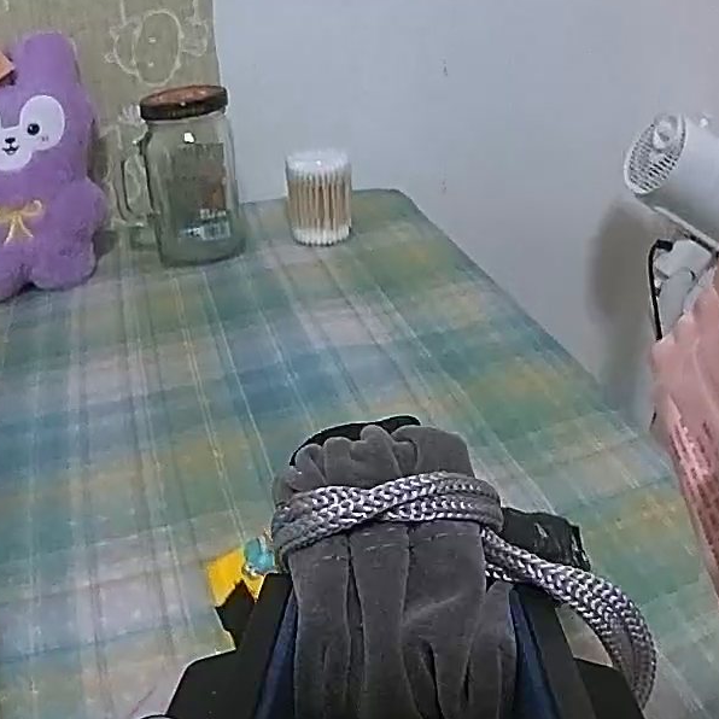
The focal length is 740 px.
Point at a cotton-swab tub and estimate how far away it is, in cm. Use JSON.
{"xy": [317, 197], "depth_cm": 60.3}
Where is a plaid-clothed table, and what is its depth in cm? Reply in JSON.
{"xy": [147, 384], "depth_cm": 45.8}
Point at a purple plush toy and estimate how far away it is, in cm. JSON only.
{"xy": [17, 164], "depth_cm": 51.8}
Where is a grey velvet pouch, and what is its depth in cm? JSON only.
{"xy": [390, 612], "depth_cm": 10.6}
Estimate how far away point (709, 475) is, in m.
0.142
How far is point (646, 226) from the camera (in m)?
0.893
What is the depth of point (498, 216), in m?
0.816
